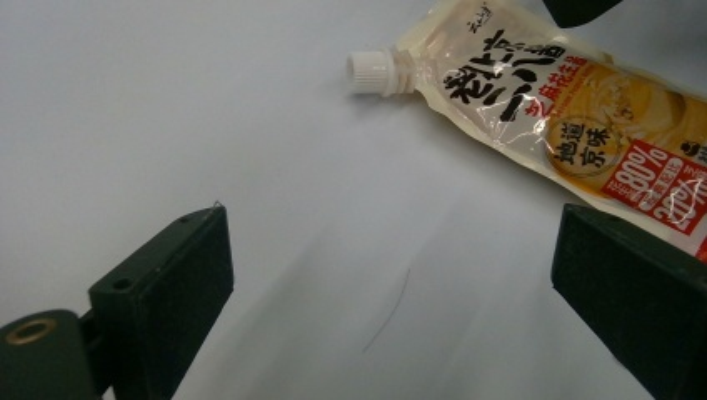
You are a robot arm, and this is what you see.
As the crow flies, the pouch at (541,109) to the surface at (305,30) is 124 mm.
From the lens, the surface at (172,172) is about 148 mm away.
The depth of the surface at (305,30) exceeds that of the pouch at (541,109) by 52 mm.
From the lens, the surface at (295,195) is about 141 mm away.
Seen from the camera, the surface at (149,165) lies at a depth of 150 mm.
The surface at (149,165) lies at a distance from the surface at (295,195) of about 64 mm.
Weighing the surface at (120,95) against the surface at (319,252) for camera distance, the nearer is the surface at (319,252).
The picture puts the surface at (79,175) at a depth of 148 mm.
